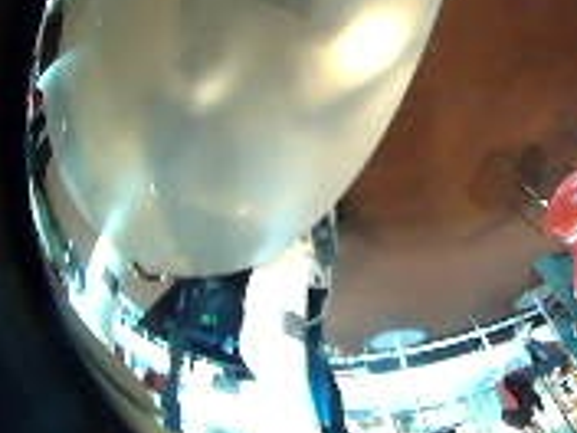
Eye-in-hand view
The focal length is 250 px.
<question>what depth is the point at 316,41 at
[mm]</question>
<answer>Roughly 179 mm from the viewpoint.</answer>
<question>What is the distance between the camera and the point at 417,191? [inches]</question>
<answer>Maybe 46.0 in.</answer>
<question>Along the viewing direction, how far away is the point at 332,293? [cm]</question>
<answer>201.7 cm from the camera.</answer>
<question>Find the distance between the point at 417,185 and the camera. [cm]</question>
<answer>About 113.7 cm.</answer>
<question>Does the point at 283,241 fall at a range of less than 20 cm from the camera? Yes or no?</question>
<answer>No</answer>
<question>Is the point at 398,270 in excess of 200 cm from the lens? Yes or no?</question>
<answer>No</answer>
